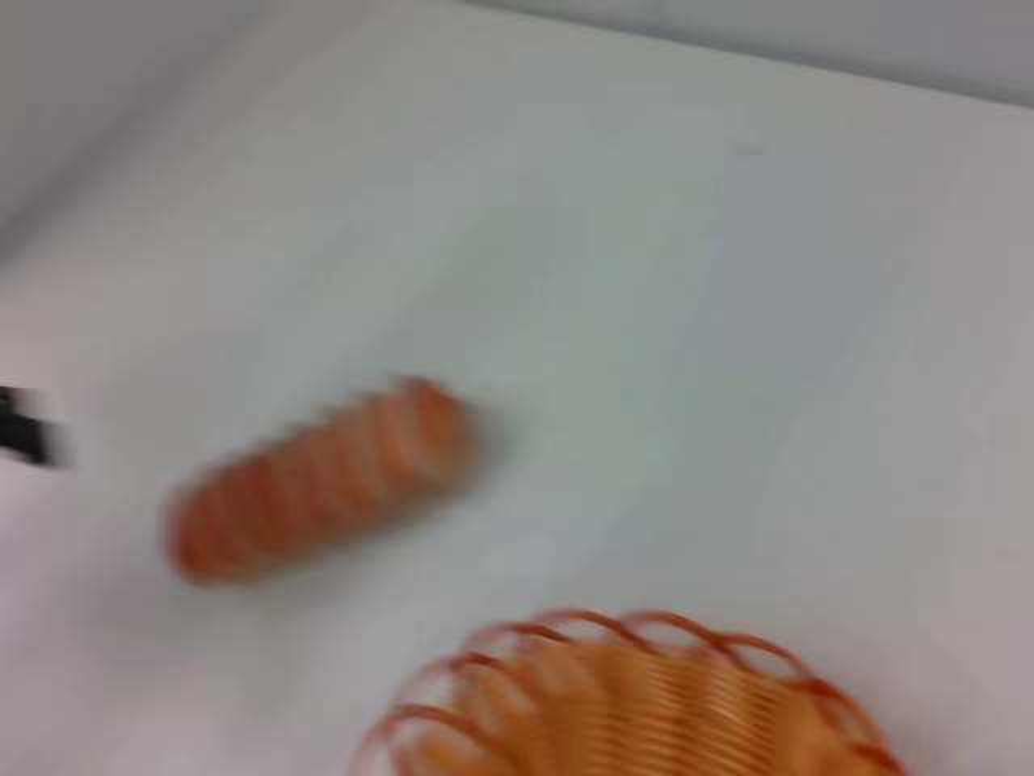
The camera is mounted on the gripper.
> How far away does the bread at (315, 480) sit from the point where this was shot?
Around 40.3 centimetres
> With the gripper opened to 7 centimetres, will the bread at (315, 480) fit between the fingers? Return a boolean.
True
